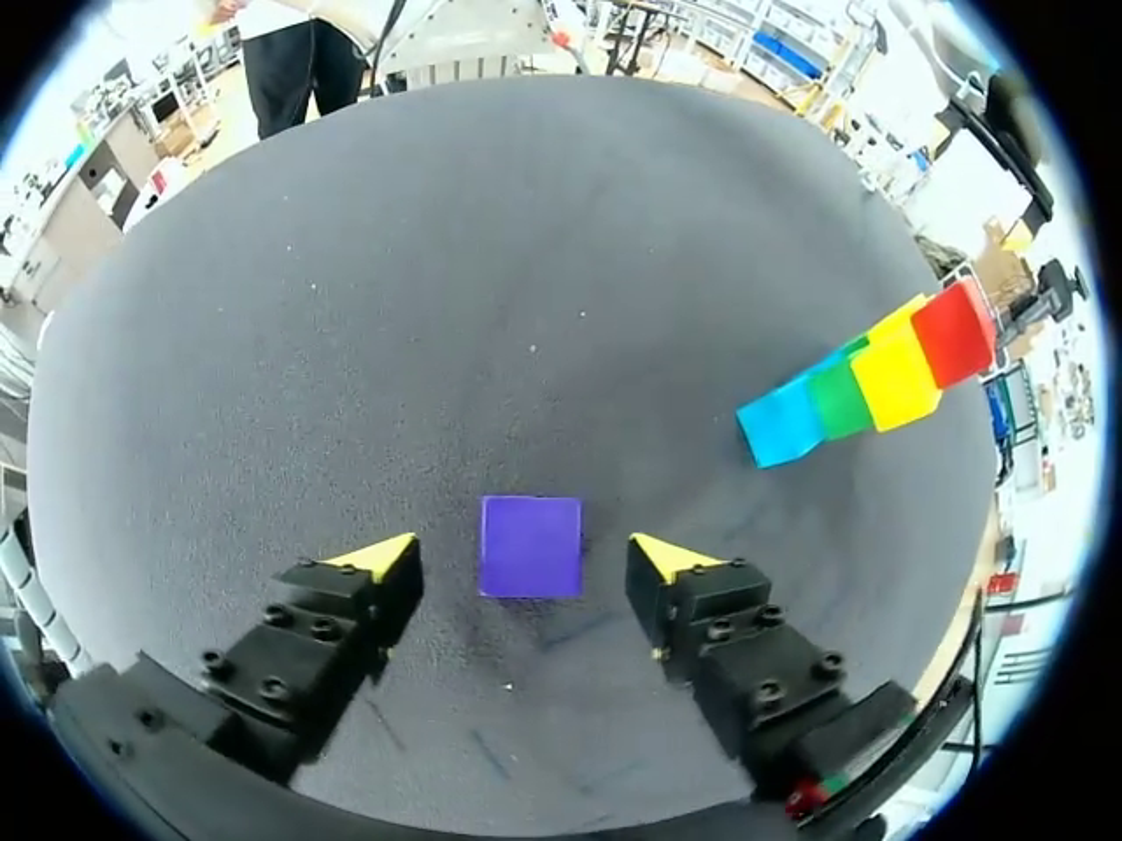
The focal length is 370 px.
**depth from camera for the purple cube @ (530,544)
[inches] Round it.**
Along the camera's viewing axis, the purple cube @ (530,544) is 4in out.

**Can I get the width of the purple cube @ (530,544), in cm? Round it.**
In reality, the purple cube @ (530,544) is 3cm wide.

